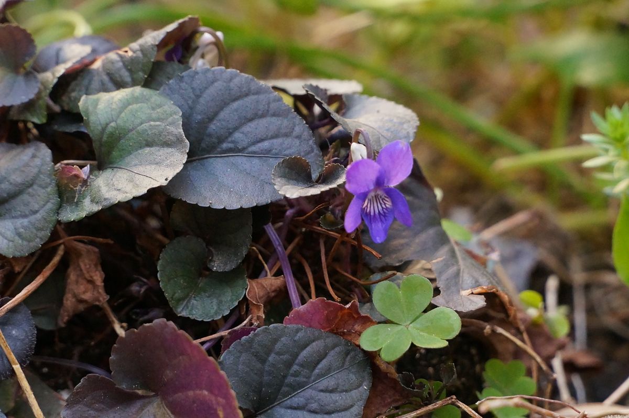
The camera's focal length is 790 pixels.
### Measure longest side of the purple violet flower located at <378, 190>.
1.6 cm

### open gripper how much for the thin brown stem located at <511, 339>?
0.1 cm

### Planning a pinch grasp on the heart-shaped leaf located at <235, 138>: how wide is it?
2.5 cm

